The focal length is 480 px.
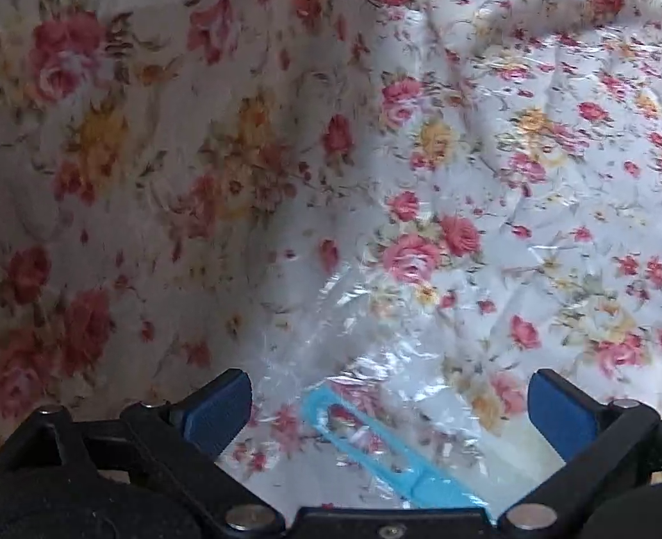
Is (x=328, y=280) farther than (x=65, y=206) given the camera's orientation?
Yes

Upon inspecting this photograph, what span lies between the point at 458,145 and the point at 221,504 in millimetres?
223

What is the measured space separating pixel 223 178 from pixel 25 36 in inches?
4.02

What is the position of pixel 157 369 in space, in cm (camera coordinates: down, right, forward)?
(3.8, -6.7, 17.2)

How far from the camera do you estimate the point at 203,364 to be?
7.43 inches

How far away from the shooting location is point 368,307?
0.683 feet

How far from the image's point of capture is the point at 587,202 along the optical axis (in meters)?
0.24

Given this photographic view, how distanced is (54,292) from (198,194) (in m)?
0.07

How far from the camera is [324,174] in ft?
0.73

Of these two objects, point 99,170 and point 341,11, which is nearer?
point 99,170

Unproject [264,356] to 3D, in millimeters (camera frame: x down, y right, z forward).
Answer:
(35, -27, 193)

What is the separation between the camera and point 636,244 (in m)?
0.22

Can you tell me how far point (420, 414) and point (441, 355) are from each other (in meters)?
0.03

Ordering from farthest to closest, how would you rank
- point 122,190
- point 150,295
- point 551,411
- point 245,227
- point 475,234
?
point 475,234, point 245,227, point 150,295, point 122,190, point 551,411

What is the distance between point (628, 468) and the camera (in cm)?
6.8

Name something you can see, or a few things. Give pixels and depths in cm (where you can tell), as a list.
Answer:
- floral tablecloth (549,154): 25.6 cm
- light-blue clip strip (382,456): 17.1 cm
- clear plastic bag (389,398)
- cloth-draped hump (88,103): 11.9 cm

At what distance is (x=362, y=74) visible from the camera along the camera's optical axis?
0.789 ft

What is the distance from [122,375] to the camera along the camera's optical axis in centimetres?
15.6
